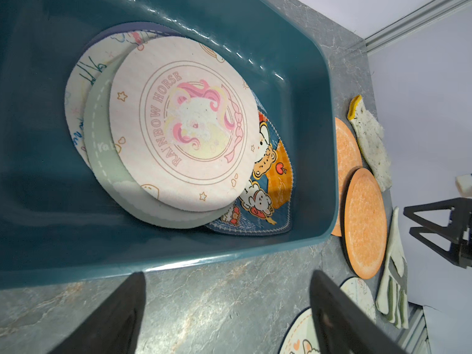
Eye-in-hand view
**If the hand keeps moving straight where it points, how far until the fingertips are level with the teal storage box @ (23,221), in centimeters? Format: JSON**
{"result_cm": 5.7}

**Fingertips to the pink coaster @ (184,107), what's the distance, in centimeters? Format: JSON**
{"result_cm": 16.6}

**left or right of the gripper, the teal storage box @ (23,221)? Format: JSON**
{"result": "left"}

